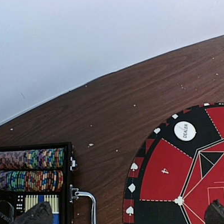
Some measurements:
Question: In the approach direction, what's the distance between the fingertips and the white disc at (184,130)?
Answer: Depth-wise, along the approach, the white disc at (184,130) lies in front of the fingers by 27.8 cm.

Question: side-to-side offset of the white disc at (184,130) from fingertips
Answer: The side offset from the fingertips to the white disc at (184,130) works out to 11.7 cm right.

